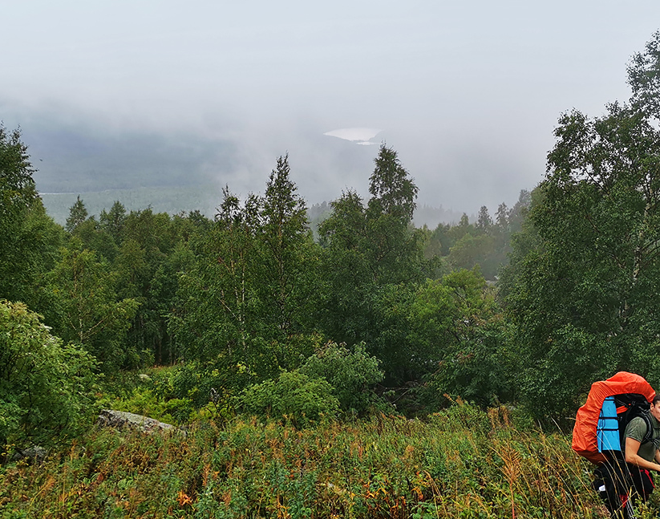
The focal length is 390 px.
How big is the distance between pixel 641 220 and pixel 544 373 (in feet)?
19.0

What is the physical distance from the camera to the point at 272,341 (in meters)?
14.1

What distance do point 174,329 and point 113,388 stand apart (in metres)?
10.1

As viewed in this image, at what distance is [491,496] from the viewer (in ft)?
15.2

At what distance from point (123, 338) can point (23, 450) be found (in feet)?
78.9

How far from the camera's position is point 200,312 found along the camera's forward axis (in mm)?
13889

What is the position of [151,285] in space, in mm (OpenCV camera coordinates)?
(-17492, 2566, 37500)

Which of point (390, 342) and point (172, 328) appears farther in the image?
point (390, 342)

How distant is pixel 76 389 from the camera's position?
7.83 meters

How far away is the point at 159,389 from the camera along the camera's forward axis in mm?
15205

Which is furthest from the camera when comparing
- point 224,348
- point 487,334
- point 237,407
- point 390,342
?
point 390,342

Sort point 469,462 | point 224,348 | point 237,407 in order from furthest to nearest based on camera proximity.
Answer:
1. point 224,348
2. point 237,407
3. point 469,462

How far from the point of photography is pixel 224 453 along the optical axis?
20.7ft

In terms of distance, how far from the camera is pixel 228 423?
29.4 ft

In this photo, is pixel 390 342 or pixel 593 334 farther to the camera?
pixel 390 342

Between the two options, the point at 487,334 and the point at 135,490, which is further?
the point at 487,334

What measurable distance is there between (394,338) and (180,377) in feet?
42.0

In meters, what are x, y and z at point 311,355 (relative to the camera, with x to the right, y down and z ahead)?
(-0.72, 3.50, 14.41)

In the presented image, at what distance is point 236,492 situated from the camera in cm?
459

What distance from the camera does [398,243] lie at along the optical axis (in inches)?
1062

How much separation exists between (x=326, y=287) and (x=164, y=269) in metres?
27.2

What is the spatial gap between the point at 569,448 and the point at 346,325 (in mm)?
17477

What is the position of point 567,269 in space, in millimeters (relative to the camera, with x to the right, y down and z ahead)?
(8306, 326, 14212)
